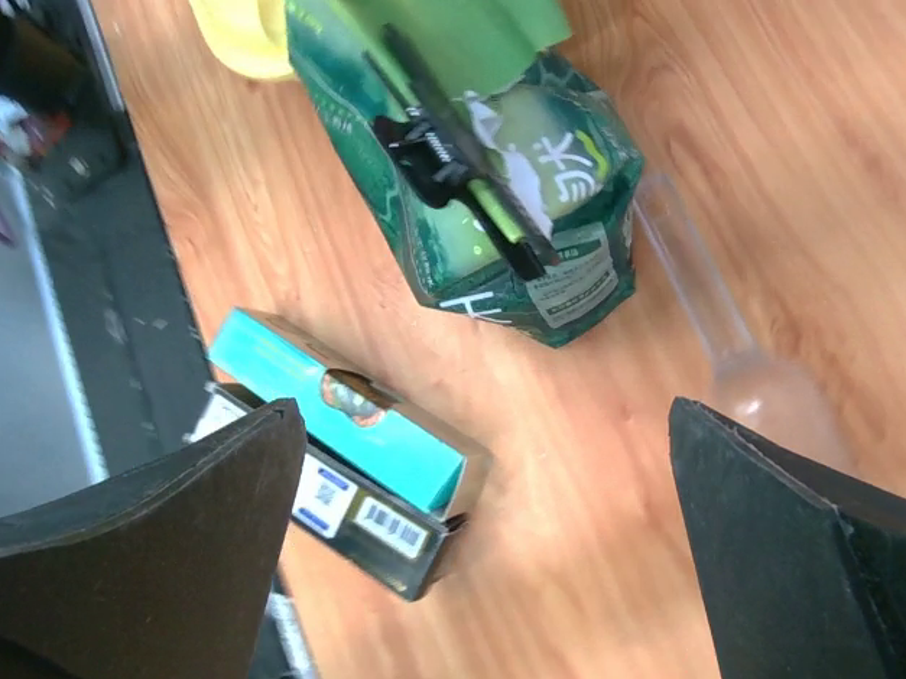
### Give the lateral move that would center the gripper on the translucent scoop at column 765, row 393.
right: 15.6 centimeters

### Give the lateral move that would center the gripper on the green bag at column 544, row 116.
right: 2.2 centimeters

### How far ahead of the fingertips, in the direction they point, is the green bag at column 544, row 116?
13.3 centimeters

### How far in front of the end effector tip, along its axis, is the translucent scoop at column 765, row 393?
11.8 centimeters

